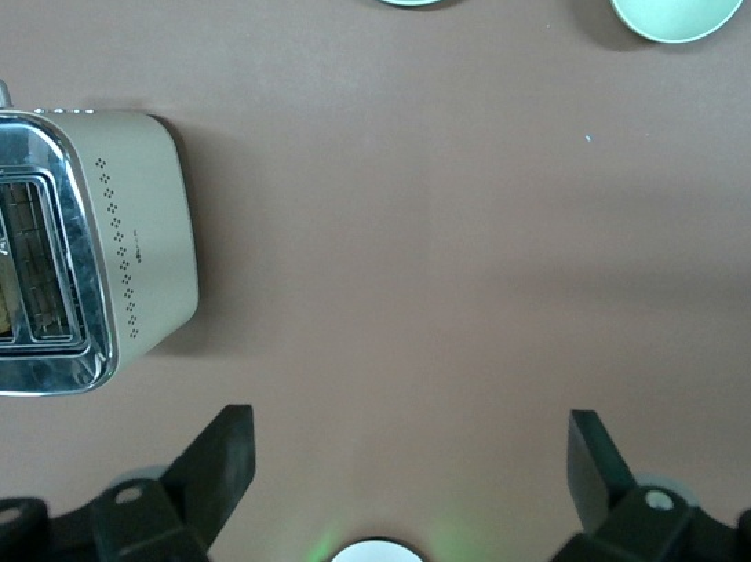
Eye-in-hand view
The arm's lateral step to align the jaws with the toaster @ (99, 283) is 28.4 cm to the left.
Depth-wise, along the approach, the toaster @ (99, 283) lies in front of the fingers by 28.7 cm.
